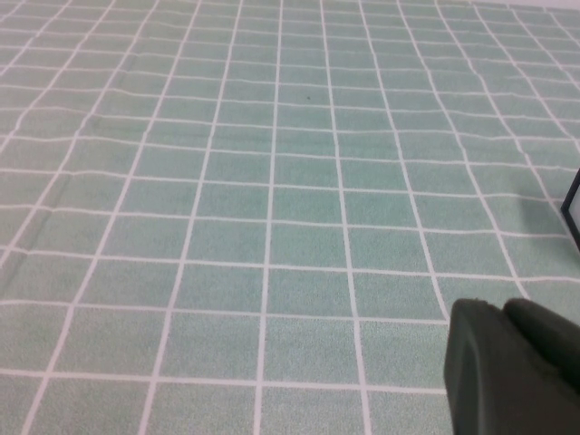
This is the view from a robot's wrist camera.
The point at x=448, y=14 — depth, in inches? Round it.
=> ~27 in
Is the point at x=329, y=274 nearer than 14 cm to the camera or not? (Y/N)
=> N
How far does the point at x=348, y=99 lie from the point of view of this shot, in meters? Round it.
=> ~0.49 m
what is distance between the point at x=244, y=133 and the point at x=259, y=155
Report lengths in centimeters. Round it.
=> ~3 cm
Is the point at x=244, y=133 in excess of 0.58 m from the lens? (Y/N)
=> N
